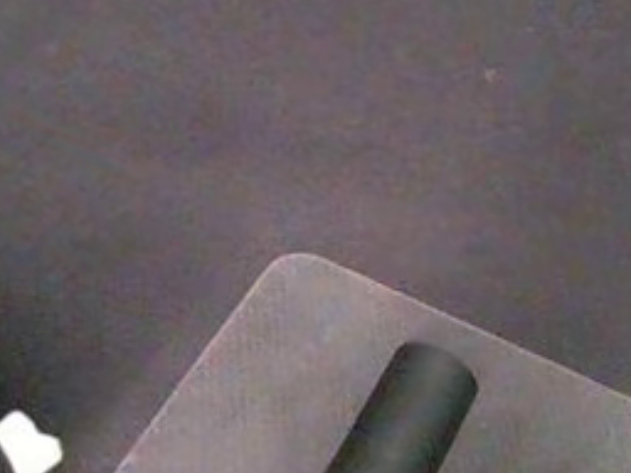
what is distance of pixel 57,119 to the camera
26.0 centimeters
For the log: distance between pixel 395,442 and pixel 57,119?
13.3 centimeters
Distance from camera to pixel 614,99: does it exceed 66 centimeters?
No
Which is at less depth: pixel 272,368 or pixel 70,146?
Pixel 272,368
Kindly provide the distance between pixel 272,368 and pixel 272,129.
7.4 centimeters
